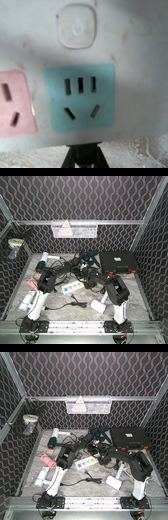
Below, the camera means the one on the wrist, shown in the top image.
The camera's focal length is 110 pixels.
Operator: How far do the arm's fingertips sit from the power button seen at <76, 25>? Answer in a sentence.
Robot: From the fingertips, the distance to the power button seen at <76, 25> comes to 89 mm.
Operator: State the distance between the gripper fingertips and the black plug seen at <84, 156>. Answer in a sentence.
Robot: The straight-line distance between the gripper tips and the black plug seen at <84, 156> is 19 mm.
